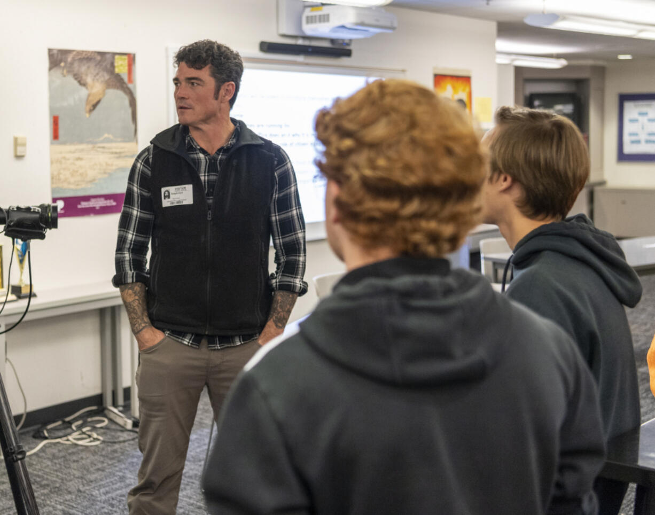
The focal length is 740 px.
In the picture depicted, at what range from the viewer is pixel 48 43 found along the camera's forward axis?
375cm

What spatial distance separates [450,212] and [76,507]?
8.59 ft

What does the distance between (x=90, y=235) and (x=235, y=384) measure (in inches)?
136

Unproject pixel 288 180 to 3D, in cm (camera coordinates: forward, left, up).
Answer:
(227, 12, 24)

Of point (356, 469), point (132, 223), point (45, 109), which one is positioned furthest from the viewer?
point (45, 109)

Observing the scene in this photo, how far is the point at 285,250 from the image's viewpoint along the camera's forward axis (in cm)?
228

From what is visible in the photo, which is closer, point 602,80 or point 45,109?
point 45,109

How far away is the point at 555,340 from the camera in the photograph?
88 centimetres

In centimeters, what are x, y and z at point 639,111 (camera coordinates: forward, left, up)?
(1156, -491, 230)

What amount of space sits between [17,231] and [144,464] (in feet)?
2.58

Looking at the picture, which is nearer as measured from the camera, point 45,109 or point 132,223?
point 132,223

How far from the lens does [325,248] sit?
537 cm

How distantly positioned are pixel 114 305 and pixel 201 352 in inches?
81.4

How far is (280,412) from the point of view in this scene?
2.47ft

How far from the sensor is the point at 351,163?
0.78 meters

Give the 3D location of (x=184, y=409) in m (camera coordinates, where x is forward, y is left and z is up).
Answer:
(2.14, 0.42, -0.44)

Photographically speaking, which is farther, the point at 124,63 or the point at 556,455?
the point at 124,63

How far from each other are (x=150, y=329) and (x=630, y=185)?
11.0 meters

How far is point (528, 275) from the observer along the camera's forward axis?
4.26 ft

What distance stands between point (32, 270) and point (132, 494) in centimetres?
200

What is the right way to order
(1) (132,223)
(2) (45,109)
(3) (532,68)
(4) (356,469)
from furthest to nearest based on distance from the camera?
(3) (532,68), (2) (45,109), (1) (132,223), (4) (356,469)

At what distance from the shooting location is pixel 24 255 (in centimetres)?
350

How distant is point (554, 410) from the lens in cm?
85
